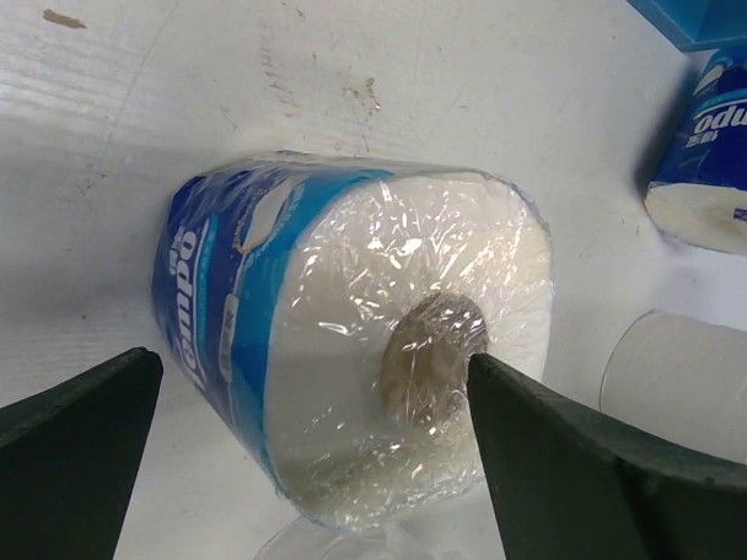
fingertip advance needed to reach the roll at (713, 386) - 10.0cm.
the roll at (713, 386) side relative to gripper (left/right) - Right.
